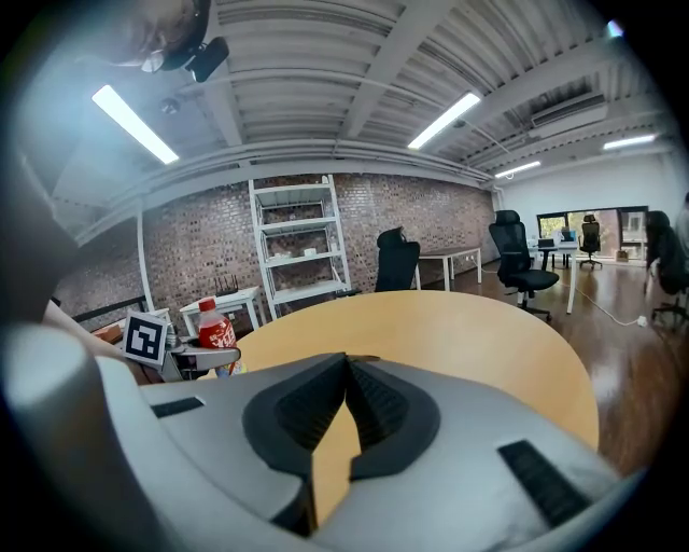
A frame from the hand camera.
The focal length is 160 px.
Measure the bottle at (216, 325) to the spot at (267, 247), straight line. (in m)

about 2.21 m

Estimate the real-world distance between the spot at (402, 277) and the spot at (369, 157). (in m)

about 2.26 m

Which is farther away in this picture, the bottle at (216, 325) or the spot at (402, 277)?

the spot at (402, 277)

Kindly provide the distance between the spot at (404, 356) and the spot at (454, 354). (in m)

about 0.12 m

